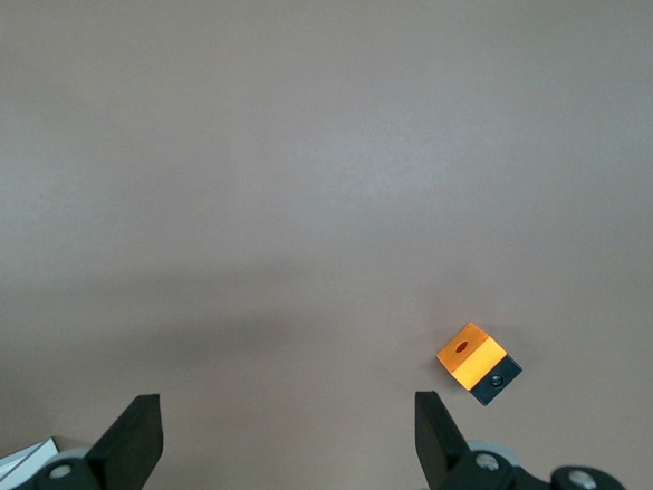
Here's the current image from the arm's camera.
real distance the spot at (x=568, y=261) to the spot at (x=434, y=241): 20 centimetres
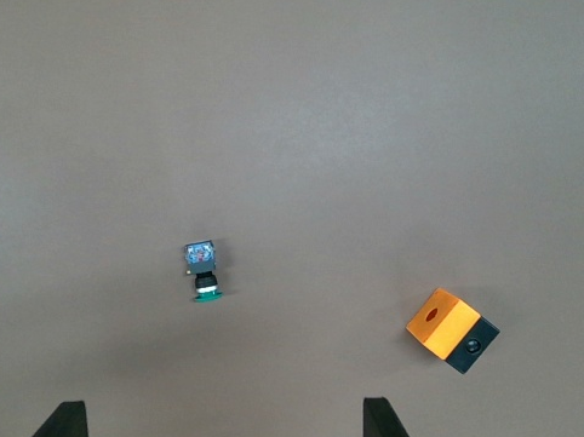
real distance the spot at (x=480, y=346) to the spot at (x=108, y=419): 51 centimetres
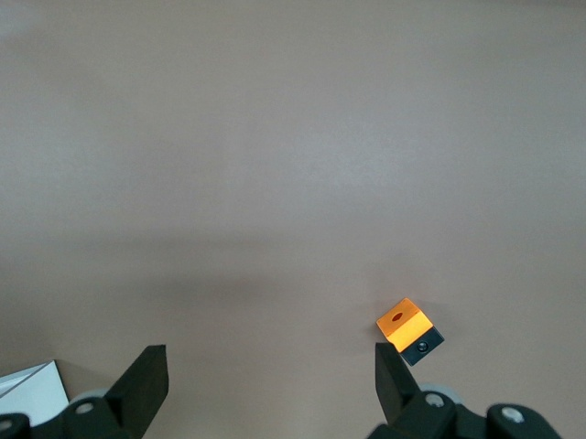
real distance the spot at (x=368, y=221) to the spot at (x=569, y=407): 51 centimetres
